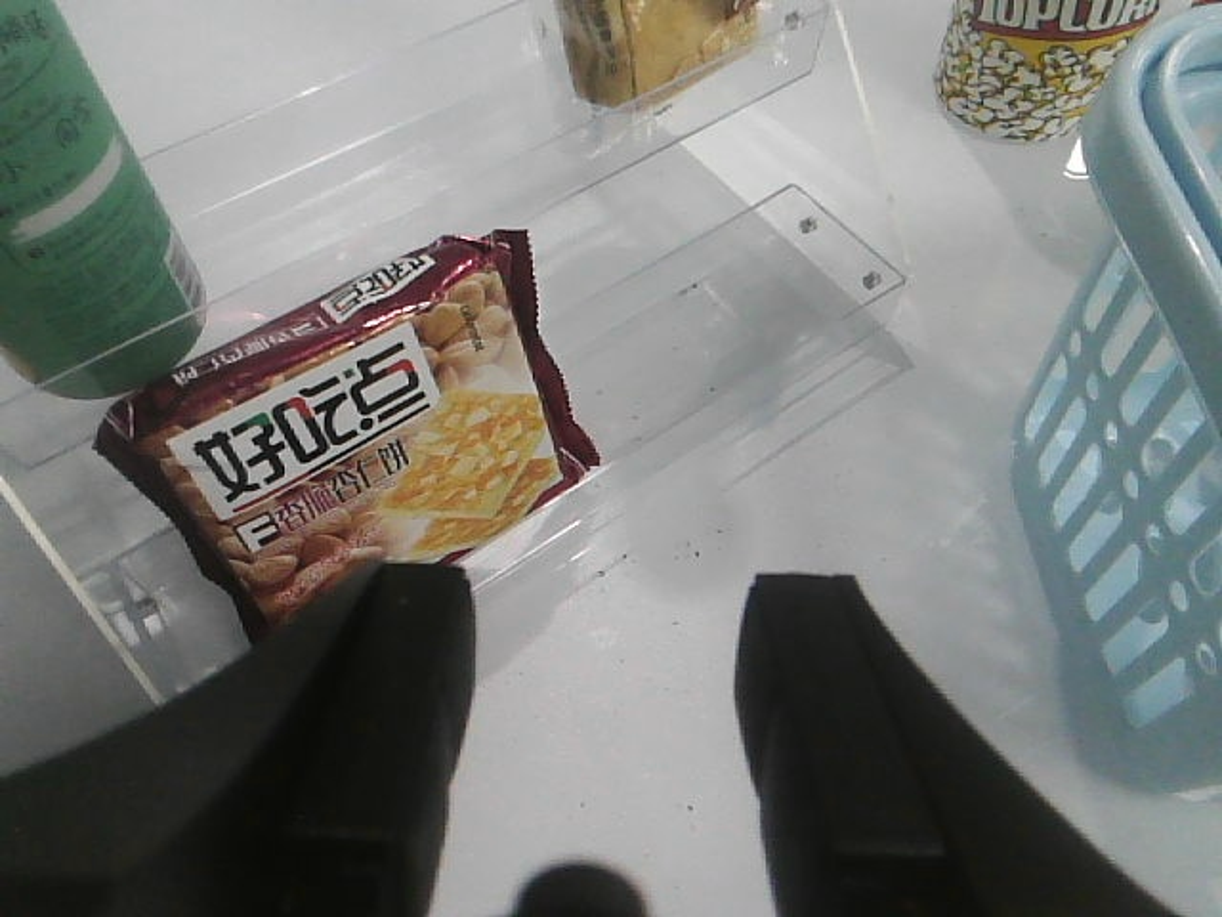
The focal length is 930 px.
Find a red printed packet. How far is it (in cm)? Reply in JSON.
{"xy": [392, 421], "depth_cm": 31.2}
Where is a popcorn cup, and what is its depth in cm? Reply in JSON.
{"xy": [1024, 65], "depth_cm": 48.4}
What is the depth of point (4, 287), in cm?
26.0
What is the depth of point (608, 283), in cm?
47.4
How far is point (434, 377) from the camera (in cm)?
31.4
